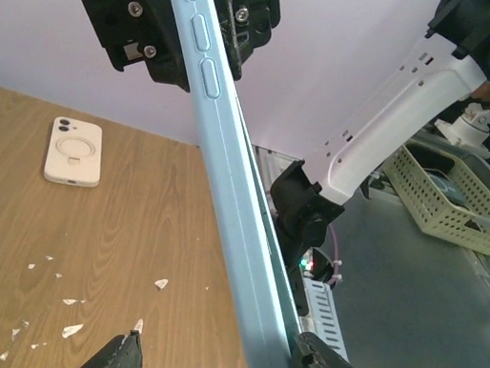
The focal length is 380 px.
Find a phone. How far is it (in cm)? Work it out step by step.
Location: (73, 158)
Endpoints: (49, 147), (100, 158)
Apparent size = sqrt((100 - 49)^2 + (158 - 147)^2) = 52 px
True size: about 7.4 cm
Distance = focal length * true size / apparent size = 380 * 7.4 / 52 = 54.1 cm
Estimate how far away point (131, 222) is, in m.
0.516
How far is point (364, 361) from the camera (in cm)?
48.4
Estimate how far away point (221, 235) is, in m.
0.102
